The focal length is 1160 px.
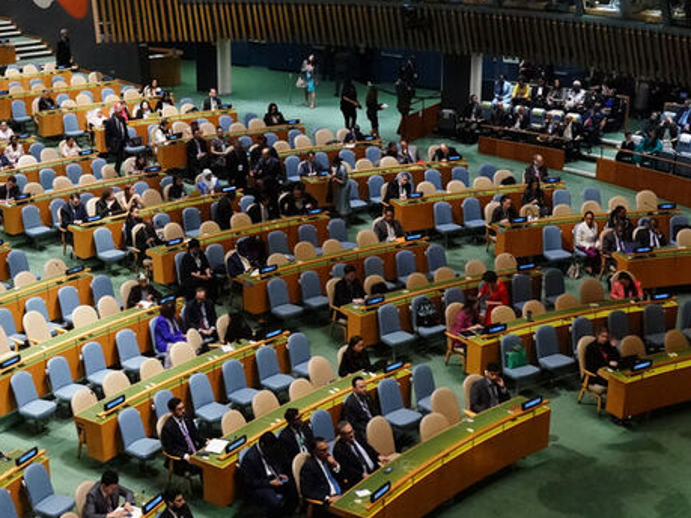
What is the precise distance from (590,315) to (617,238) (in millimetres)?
2831

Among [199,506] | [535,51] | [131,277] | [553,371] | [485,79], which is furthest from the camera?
[485,79]

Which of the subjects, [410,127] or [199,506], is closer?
[199,506]

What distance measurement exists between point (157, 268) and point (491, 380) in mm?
4997

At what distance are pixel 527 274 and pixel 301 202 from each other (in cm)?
386

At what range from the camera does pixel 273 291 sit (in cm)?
1422

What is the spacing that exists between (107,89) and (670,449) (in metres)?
14.3

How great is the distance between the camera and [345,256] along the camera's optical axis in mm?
15071

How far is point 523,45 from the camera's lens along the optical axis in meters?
19.8

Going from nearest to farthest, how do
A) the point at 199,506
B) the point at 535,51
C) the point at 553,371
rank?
the point at 199,506 < the point at 553,371 < the point at 535,51

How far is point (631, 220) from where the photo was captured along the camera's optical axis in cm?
1641

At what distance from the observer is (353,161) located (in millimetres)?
19413

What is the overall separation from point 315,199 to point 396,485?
8.51 metres

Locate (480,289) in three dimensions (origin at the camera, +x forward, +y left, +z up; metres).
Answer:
(13.97, -1.54, -0.36)

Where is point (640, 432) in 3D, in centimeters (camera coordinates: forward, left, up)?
(1230, -290, -174)

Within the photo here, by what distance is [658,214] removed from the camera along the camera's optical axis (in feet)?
54.6

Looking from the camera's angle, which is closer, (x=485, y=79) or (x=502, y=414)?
(x=502, y=414)

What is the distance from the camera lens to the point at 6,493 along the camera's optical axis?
942 centimetres

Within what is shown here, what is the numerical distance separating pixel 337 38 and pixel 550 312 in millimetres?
9483

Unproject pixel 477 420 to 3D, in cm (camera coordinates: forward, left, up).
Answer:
(1122, -121, -151)

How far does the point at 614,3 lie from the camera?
18.4 meters

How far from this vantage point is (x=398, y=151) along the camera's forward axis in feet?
63.8
